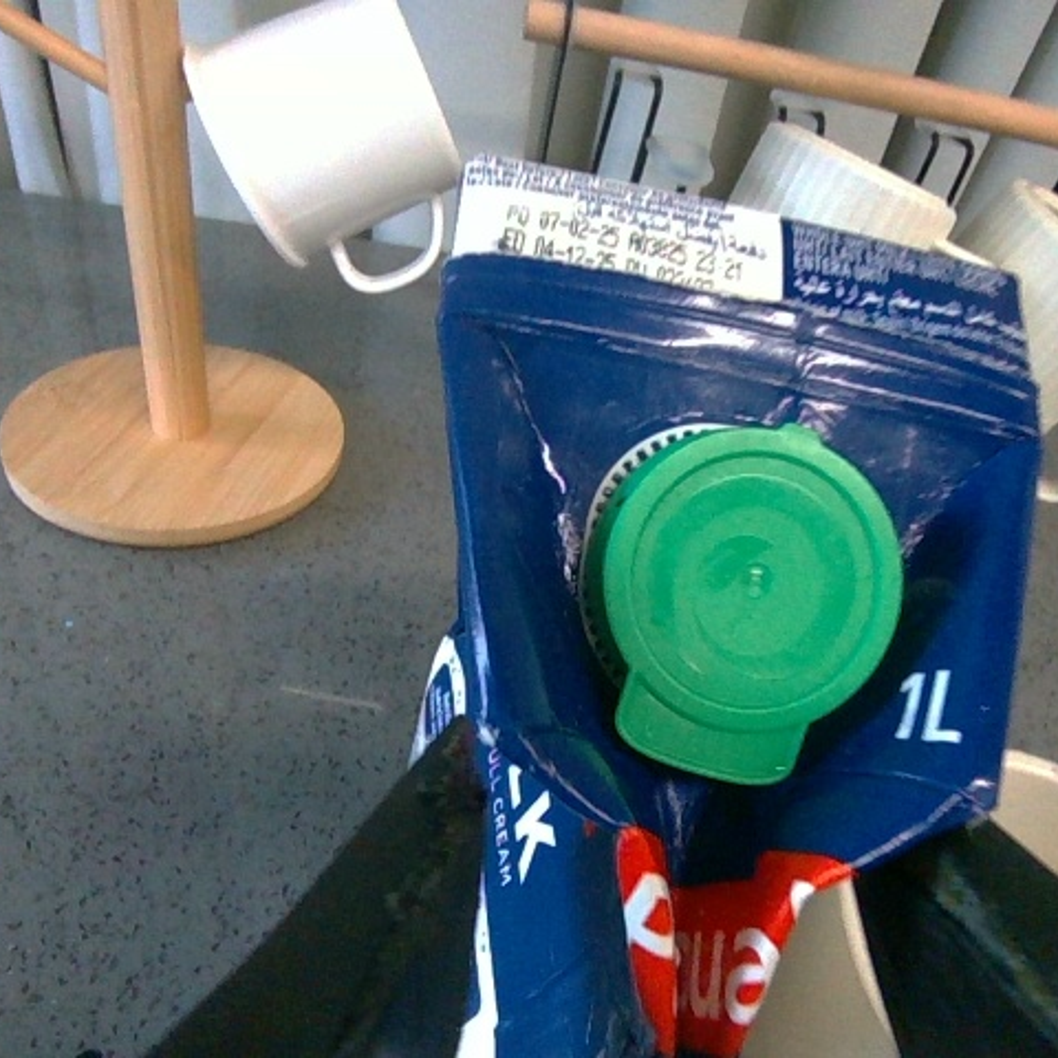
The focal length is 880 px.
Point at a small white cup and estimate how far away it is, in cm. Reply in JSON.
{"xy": [799, 175], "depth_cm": 29.8}
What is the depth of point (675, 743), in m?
0.081
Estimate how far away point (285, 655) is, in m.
0.292
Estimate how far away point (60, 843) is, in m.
0.229
